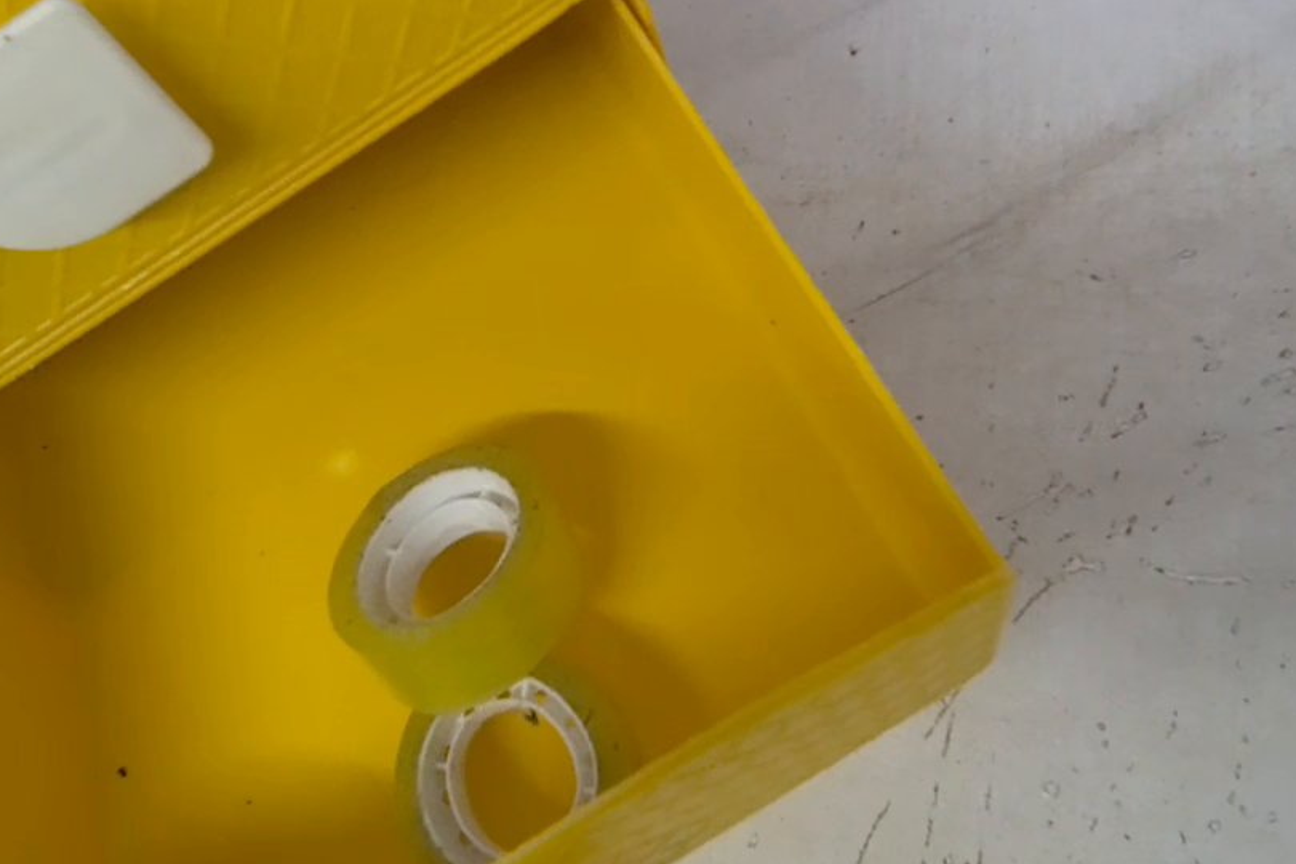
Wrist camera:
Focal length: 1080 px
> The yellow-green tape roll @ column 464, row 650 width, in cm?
From the image, the width of the yellow-green tape roll @ column 464, row 650 is estimated at 4.6 centimetres.
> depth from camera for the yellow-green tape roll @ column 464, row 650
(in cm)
From the viewpoint of this photo, the yellow-green tape roll @ column 464, row 650 is 19.9 centimetres away.
